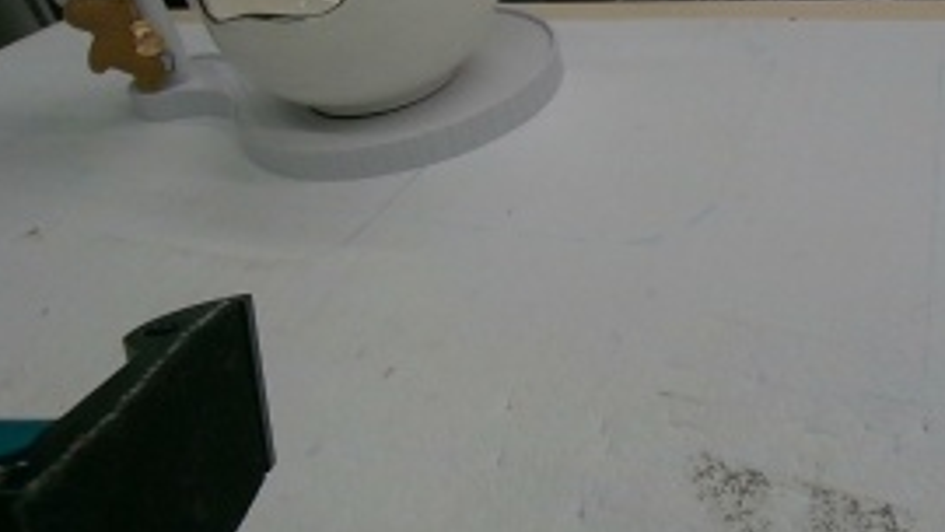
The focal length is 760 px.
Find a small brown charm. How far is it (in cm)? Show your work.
Location: (127, 47)
Edge pixels: (88, 56), (148, 26)
Span in pixels = sqrt((148 - 88)^2 + (56 - 26)^2) = 67 px
Physical span ≈ 3.7 cm
Depth = focal length * physical span / span in pixels = 760 * 3.7 / 67 = 42.0 cm
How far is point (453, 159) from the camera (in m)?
0.33
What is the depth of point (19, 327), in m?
0.29
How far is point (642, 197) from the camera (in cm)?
28.5
